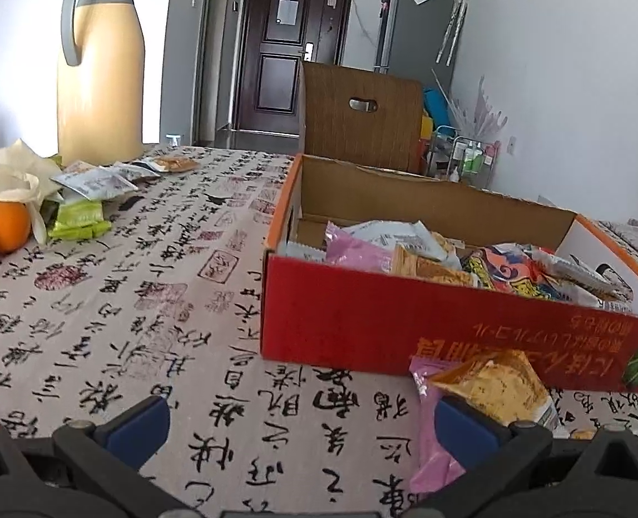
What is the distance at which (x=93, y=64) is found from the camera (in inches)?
18.61

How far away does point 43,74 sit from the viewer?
90.30 inches

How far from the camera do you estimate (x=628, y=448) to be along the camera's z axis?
0.067 meters

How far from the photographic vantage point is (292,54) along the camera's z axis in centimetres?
435.3

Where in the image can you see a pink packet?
(434, 454)

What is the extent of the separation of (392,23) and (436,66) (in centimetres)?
46.4

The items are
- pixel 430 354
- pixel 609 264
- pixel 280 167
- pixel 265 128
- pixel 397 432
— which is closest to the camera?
pixel 397 432

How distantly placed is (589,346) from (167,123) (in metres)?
2.979

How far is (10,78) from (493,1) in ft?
11.077

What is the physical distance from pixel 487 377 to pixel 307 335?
10.0 cm

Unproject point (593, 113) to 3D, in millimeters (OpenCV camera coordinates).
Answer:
(1003, -556, 1217)

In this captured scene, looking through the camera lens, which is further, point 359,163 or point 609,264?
point 359,163

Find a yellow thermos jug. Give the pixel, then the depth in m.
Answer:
[101, 60], 0.476 m

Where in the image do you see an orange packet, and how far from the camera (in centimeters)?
[492,385], 17.5 centimeters

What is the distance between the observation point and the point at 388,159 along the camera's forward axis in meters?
1.250

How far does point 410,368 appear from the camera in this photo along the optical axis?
0.767 ft

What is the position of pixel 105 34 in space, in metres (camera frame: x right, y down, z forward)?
(-0.289, -0.322, 0.463)

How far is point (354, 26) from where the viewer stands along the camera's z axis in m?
4.191

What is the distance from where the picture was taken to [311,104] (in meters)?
1.136

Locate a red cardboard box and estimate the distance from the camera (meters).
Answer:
(445, 324), 0.219 meters

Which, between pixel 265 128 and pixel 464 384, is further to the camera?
pixel 265 128
